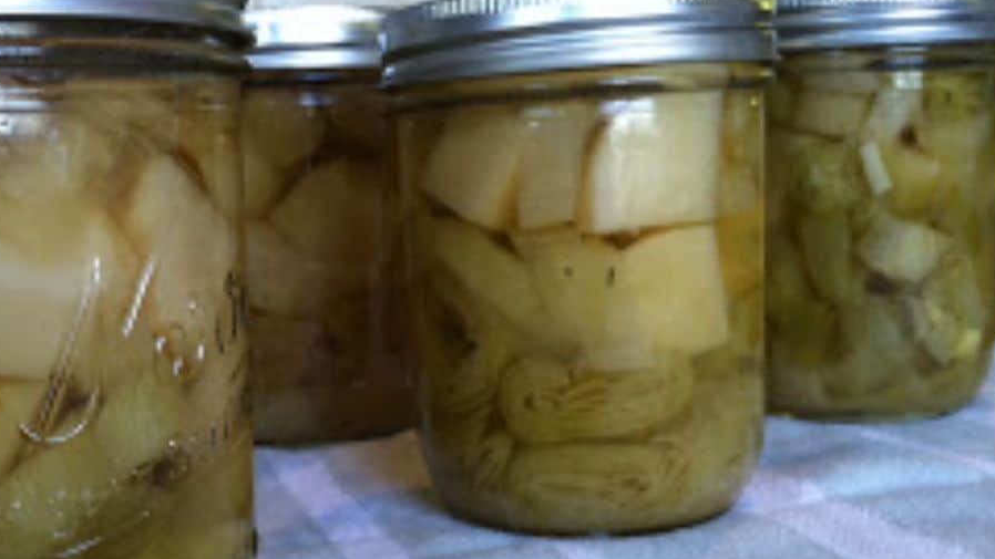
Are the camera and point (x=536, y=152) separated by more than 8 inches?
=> Yes.
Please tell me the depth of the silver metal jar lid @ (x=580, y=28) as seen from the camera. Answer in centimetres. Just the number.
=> 45.4
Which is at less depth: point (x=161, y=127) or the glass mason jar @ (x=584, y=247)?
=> point (x=161, y=127)
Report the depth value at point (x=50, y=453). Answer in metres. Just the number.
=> 0.372
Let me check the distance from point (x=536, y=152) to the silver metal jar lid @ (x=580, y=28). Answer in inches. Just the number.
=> 1.1
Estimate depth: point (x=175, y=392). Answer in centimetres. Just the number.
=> 38.6
